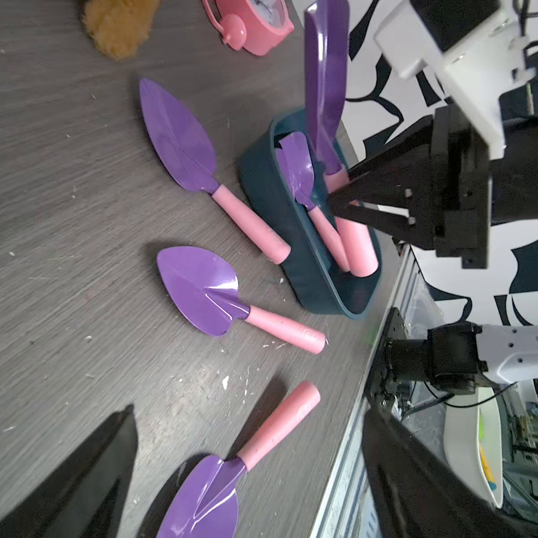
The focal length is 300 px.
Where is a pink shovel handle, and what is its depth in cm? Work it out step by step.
Pixel: (303, 398)
Endpoints: (243, 462), (315, 386)
Size in the image = sqrt((315 - 243)^2 + (462 - 386)^2) = 105 px
Physical size ≈ 9.9 cm
Depth = focal length * physical size / size in the image = 300 * 9.9 / 105 = 28.3 cm
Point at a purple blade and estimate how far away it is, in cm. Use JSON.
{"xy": [178, 135], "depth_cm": 29.2}
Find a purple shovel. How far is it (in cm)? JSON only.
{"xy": [201, 514], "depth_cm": 24.0}
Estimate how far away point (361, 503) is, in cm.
39.6
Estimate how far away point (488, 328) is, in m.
0.414
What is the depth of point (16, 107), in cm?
21.1
